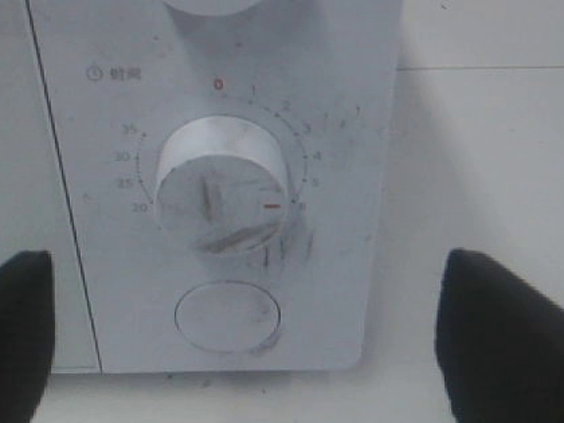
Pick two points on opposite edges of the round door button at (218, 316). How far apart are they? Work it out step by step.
Actual size: about 3.5 cm
Endpoints: (175, 316), (278, 316)
Apparent size = 278 - 175 = 103 px
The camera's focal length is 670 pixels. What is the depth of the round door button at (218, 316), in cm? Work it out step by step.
Depth = focal length * actual size / apparent size = 670 * 3.5 / 103 = 22.8 cm
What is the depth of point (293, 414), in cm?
25.0
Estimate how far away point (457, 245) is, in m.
0.323
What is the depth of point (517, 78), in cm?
45.3
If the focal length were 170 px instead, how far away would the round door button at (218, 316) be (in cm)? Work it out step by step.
Depth = focal length * actual size / apparent size = 170 * 3.5 / 103 = 5.8 cm
